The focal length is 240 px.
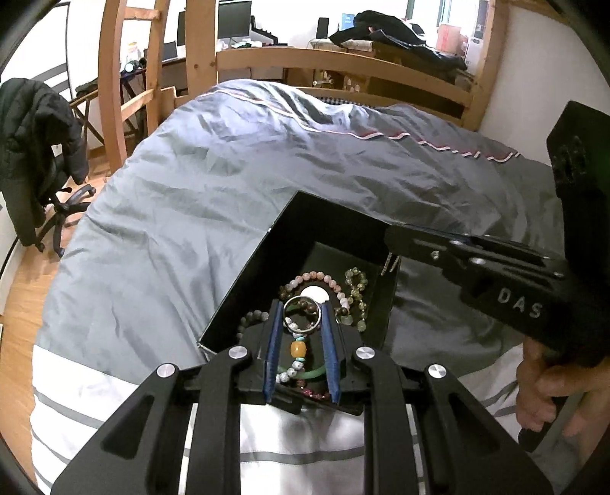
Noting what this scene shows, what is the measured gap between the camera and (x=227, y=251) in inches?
9.56

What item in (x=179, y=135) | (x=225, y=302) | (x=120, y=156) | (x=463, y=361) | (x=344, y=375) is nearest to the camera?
(x=344, y=375)

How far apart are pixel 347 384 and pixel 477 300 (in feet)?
0.20

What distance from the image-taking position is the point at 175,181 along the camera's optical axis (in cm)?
26.0

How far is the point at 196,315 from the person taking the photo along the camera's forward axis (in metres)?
0.20

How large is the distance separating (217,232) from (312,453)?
0.783 ft

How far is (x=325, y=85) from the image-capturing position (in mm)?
1352

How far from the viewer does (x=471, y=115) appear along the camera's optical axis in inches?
28.10

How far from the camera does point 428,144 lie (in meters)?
0.46

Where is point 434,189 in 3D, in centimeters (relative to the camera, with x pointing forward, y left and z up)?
(34.9, -22.7, 10.9)

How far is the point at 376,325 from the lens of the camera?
0.18 metres

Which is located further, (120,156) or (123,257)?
(120,156)

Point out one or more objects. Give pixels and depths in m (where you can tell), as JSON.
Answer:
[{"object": "grey duvet", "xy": [214, 160], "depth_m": 0.297}, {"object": "silver ring", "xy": [302, 314]}, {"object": "box", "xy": [243, 273], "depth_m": 0.172}, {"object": "amber bead", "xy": [298, 348], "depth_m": 0.181}]

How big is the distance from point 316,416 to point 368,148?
446 millimetres

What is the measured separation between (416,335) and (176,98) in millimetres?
871

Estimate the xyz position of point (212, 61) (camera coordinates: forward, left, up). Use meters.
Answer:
(0.494, 0.274, 0.579)

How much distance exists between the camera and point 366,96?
0.66 meters

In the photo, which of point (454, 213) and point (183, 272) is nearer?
point (183, 272)
